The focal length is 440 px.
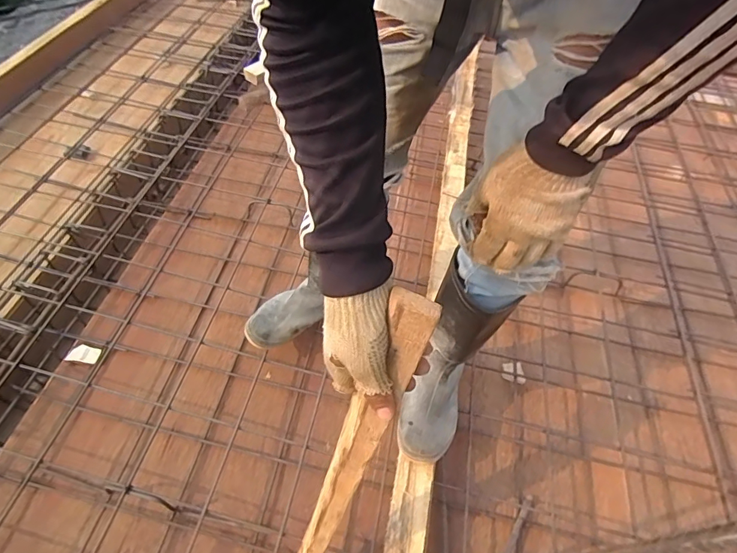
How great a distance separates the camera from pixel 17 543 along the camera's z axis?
72.3 centimetres

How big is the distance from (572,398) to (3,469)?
120.7 cm

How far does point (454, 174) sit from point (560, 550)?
3.186ft

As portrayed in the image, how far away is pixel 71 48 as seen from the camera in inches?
62.44

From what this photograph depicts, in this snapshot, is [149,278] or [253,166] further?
[253,166]

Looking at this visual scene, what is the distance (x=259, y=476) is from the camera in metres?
0.855

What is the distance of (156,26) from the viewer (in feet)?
6.206

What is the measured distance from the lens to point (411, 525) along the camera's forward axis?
74.6 cm

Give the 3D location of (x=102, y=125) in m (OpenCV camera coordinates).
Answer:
(-0.883, -0.499, 1.391)

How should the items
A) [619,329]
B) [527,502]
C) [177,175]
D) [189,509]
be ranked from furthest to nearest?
[177,175]
[619,329]
[527,502]
[189,509]

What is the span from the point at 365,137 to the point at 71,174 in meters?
1.300

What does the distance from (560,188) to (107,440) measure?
0.923 meters

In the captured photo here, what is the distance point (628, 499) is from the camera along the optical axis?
909 millimetres

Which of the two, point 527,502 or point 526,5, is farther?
point 527,502

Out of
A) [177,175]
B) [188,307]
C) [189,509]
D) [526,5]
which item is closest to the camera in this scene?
[526,5]

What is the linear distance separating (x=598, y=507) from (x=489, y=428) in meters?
0.248

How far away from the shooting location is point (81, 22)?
1656 mm

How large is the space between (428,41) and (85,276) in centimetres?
93.3

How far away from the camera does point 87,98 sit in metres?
1.500

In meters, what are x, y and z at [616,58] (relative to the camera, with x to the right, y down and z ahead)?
(0.178, -0.158, 0.343)

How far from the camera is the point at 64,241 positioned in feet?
3.574

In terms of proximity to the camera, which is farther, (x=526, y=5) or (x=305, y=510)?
(x=305, y=510)

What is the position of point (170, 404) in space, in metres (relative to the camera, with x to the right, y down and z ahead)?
(-0.421, 0.272, 0.891)
